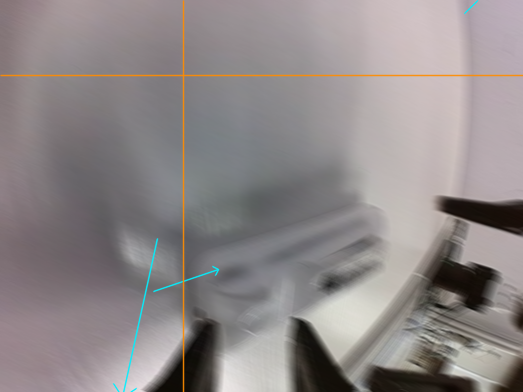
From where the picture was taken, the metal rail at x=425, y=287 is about 412 mm away.
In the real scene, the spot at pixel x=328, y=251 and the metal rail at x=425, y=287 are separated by 419 mm, point to point.
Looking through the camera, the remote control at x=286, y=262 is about 111 mm away.
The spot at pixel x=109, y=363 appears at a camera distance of 83 mm.
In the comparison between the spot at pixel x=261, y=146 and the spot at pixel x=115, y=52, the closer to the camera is the spot at pixel x=115, y=52.
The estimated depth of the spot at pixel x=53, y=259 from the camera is 67 mm.
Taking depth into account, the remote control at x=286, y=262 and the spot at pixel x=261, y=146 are 48 mm apart.
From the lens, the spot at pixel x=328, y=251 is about 125 mm away.
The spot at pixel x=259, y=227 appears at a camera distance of 120 mm.
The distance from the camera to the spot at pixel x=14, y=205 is 57 mm.
